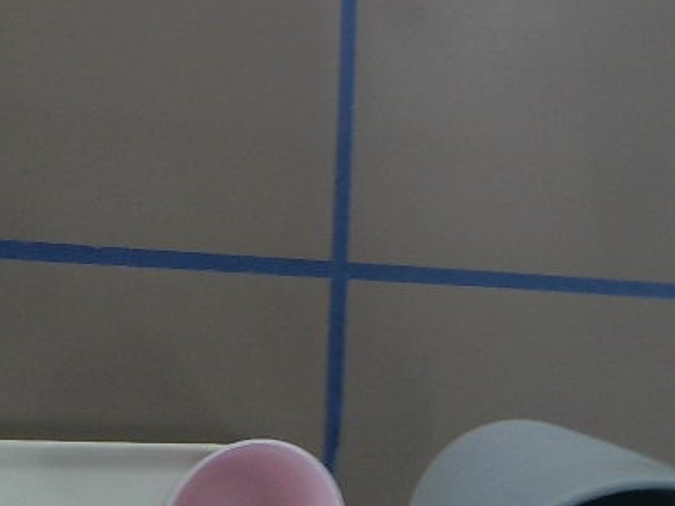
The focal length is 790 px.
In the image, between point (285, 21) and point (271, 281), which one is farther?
point (285, 21)

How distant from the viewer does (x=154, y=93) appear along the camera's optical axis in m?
0.446

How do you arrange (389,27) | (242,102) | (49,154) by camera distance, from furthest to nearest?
(389,27) → (242,102) → (49,154)

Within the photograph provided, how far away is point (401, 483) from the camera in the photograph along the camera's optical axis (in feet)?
1.438

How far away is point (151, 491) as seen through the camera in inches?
15.81

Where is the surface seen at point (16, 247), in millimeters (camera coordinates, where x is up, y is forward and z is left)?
(3, 411, 165)

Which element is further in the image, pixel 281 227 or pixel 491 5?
pixel 491 5

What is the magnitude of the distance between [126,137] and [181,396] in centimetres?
14.4

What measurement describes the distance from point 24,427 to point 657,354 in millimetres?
369

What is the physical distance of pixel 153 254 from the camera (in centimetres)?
42.8

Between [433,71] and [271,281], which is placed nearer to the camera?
[271,281]

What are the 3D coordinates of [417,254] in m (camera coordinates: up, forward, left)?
(-0.001, 0.468, -0.047)

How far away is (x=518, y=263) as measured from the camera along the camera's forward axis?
484 millimetres

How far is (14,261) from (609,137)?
0.375 metres

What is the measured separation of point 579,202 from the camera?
0.504 m

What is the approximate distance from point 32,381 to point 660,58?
0.456m

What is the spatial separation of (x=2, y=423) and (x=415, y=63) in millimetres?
310

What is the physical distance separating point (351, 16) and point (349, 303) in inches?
7.18

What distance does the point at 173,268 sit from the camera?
0.429 meters

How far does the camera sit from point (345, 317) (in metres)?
0.449

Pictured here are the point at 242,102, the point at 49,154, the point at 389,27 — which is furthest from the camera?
the point at 389,27

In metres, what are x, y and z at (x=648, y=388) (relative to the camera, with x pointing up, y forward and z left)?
(-0.084, 0.490, -0.194)

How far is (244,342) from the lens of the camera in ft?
1.414
